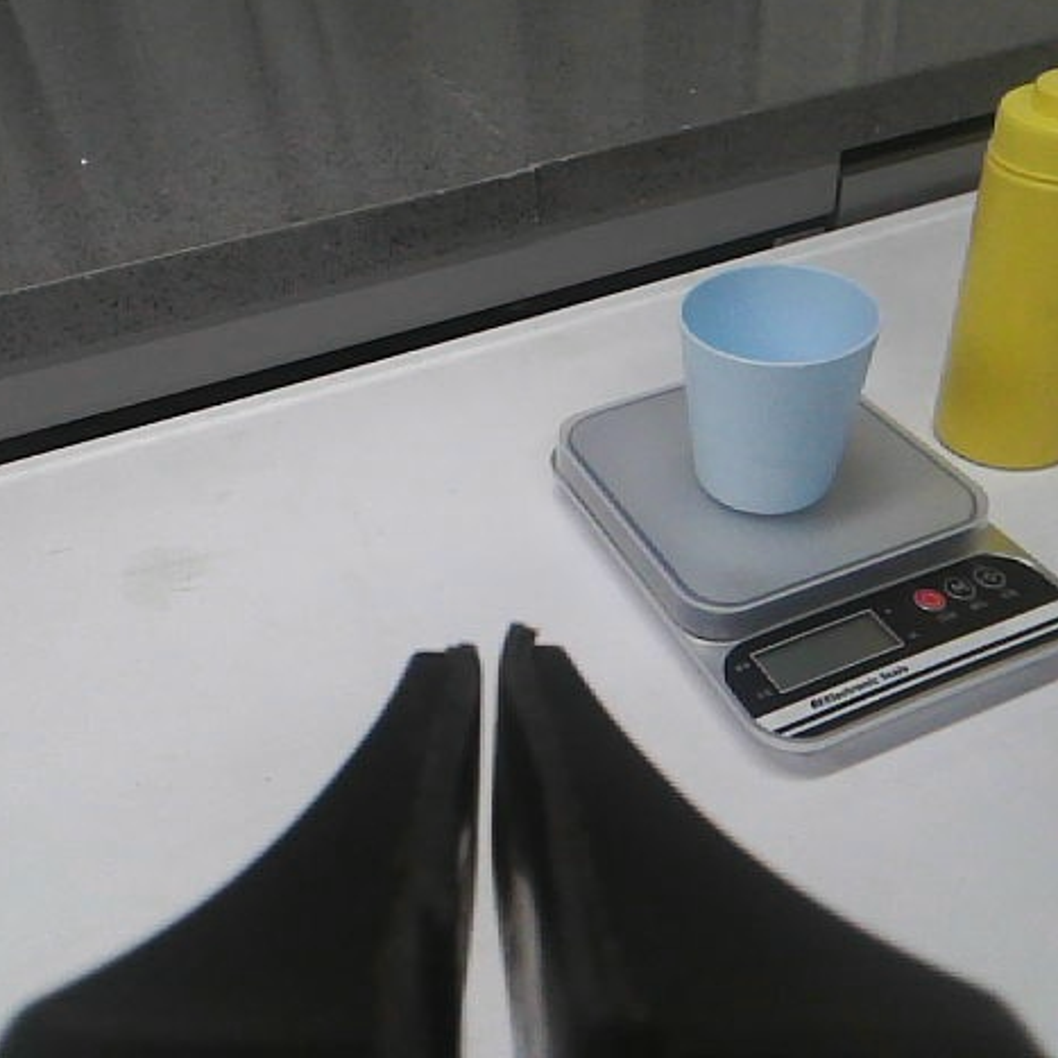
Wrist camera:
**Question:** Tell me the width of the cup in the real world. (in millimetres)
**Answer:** 65

